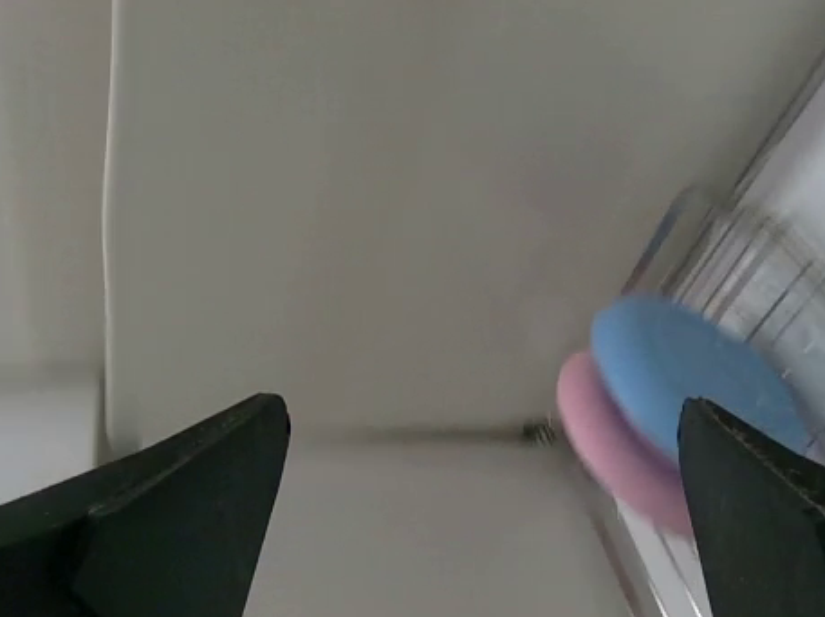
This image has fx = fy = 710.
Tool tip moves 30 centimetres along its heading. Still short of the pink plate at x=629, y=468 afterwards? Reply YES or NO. NO
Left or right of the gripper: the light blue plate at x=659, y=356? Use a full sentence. To center on the light blue plate at x=659, y=356, the arm must translate right.
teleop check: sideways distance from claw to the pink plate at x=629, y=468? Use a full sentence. The side offset from the fingertips to the pink plate at x=629, y=468 works out to 9.4 centimetres to the right.
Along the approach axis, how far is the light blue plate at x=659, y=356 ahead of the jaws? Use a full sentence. In the gripper's forward direction, the gap from the tips to the light blue plate at x=659, y=356 measures 23.8 centimetres.
